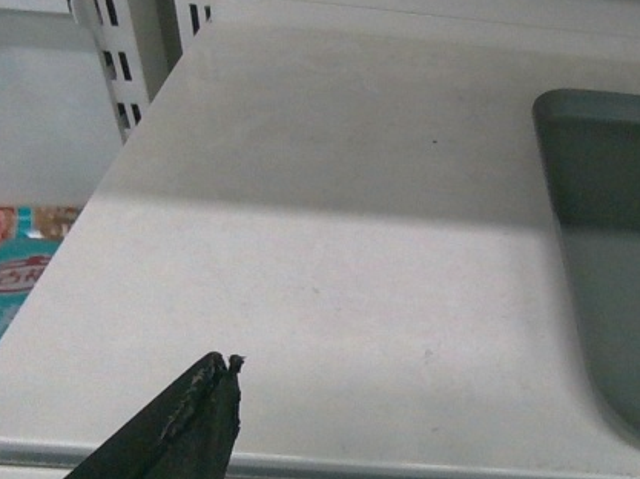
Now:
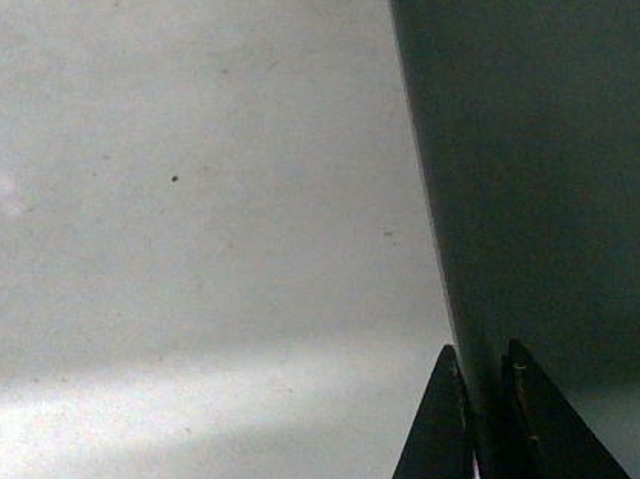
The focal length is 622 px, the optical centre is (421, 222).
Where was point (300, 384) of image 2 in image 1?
[515, 243]
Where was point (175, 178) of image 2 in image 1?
[435, 141]
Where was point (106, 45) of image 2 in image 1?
[387, 74]
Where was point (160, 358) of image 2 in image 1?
[432, 217]
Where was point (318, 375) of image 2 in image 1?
[525, 241]
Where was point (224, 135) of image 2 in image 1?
[463, 127]
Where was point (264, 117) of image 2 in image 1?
[486, 123]
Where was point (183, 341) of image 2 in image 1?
[445, 212]
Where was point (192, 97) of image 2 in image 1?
[441, 107]
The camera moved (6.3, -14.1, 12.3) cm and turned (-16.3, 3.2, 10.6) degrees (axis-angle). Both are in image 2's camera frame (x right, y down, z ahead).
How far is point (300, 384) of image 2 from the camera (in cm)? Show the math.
Same point in image 1: (515, 243)
Lens distortion: small
With the camera's turn undone = (515, 243) rotated by (16.3, -3.2, -10.6) degrees = (468, 49)
Disparity in y = 49 − 384 = -335 px
Pixels from centre = 49 − 222 = -173 px
Depth = (focal length × move down − pixels from centre × move ahead) ÷ disparity = (622 × (-14.1) − (-173) × 12.3) ÷ (-335) = (-8770.2 − (-2127.9)) ÷ (-335) = -6642.3 ÷ (-335) = 19.8 cm
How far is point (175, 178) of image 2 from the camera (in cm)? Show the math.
Same point in image 1: (435, 141)
Lens distortion: small
With the camera's turn undone = (435, 141) rotated by (16.3, -3.2, -10.6) degrees = (366, -48)
Disparity in y = -48 − 178 = -226 px
Pixels from centre = -48 − 222 = -270 px
Depth = (focal length × move down − pixels from centre × move ahead) ÷ disparity = (622 × (-14.1) − (-270) × 12.3) ÷ (-226) = (-8770.2 − (-3321)) ÷ (-226) = -5449.2 ÷ (-226) = 24.1 cm
